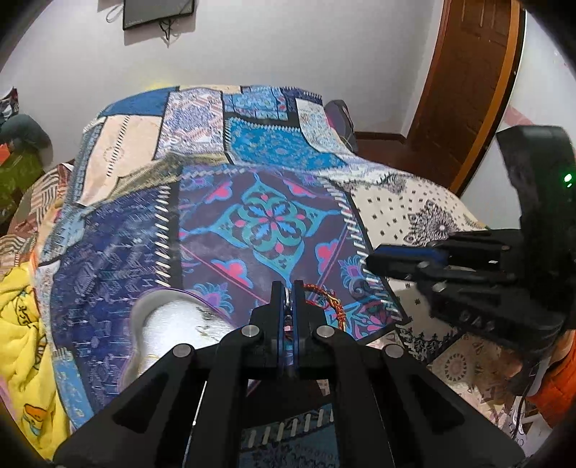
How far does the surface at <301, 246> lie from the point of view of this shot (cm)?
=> about 21.5 cm
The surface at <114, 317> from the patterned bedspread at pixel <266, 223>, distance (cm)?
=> about 17.4 cm
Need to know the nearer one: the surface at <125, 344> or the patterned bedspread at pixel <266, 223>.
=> the surface at <125, 344>
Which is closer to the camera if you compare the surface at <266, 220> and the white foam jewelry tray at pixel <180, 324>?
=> the white foam jewelry tray at pixel <180, 324>
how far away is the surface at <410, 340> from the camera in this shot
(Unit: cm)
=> about 17.2 cm
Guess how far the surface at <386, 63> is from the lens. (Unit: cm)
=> about 125.3 cm
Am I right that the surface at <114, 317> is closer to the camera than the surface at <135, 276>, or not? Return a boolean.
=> true
